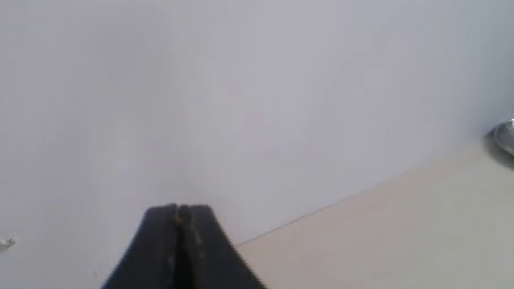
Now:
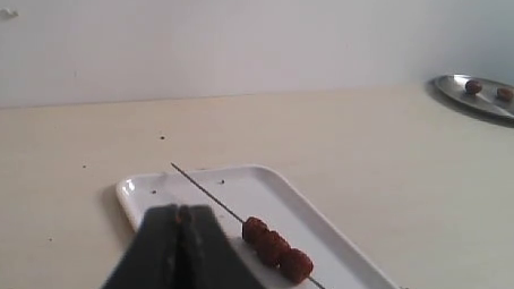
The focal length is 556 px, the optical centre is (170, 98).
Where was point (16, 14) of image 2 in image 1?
[12, 242]
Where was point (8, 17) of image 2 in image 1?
[4, 248]
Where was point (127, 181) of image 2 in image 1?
out of view
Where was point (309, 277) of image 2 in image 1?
out of view
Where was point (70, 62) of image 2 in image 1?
[85, 268]
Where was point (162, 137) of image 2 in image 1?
out of view
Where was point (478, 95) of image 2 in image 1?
out of view
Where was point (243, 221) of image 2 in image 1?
out of view
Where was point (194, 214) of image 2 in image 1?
on the gripper
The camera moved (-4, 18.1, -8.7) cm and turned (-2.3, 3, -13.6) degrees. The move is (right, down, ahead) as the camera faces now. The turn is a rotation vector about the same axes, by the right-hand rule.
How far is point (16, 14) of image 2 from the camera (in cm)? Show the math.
Match in image 1: (12, 242)
Lens distortion: small
Corrected for the turn = (12, 242) rotated by (2.3, -3, 13.6) degrees = (-46, 176)
Shift in y = 176 − 14 = 162 px
Pixels from centre = 176 − 98 = 78 px
Depth = (focal length × move down − pixels from centre × move ahead) ÷ shift = (556 × 18.1 − 78 × (-8.7)) ÷ 162 = (10063.6 − (-678.6)) ÷ 162 = 10742.2 ÷ 162 = 66.3 cm
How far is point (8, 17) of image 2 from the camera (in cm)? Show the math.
Match in image 1: (4, 248)
Lens distortion: small
Corrected for the turn = (4, 248) rotated by (2.3, -3, 13.6) degrees = (-55, 180)
Shift in y = 180 − 17 = 163 px
Pixels from centre = 180 − 98 = 82 px
Depth = (focal length × move down − pixels from centre × move ahead) ÷ shift = (556 × 18.1 − 82 × (-8.7)) ÷ 163 = (10063.6 − (-713.4)) ÷ 163 = 10777 ÷ 163 = 66.1 cm
